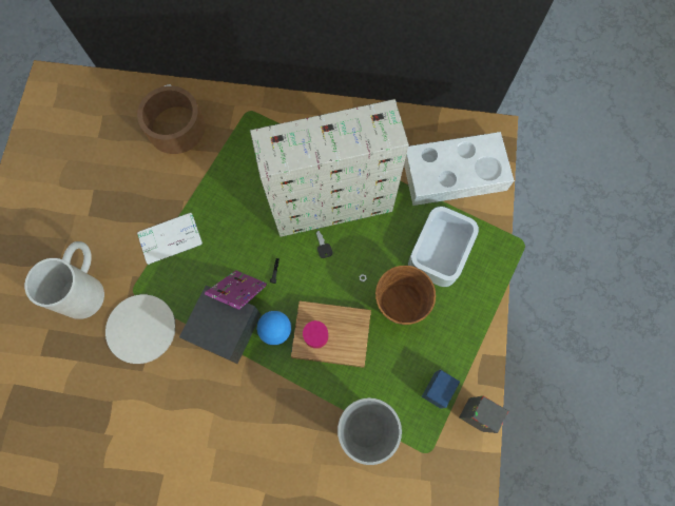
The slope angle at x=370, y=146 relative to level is 1°.
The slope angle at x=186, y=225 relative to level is 0°.
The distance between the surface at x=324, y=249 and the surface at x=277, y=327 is 14.4 centimetres.
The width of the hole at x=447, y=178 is 2.7 centimetres.
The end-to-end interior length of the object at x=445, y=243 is 8.7 centimetres.
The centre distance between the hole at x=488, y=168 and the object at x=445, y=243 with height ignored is 13.6 centimetres.
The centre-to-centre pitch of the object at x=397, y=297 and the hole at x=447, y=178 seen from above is 19.3 centimetres.
